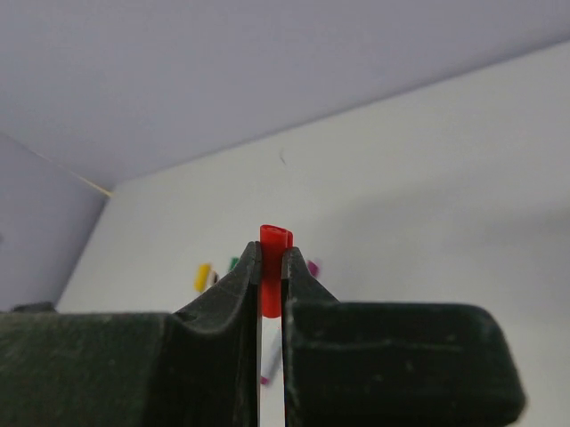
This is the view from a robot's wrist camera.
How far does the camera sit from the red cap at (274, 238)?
Approximately 14.4cm.
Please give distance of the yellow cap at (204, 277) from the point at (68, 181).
Approximately 50.8cm.
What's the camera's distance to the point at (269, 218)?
Approximately 49.0cm.
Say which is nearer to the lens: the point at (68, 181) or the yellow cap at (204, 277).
The yellow cap at (204, 277).
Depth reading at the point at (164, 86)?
Approximately 53.6cm.
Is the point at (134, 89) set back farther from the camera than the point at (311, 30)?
Yep.
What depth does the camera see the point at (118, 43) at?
Approximately 47.9cm.
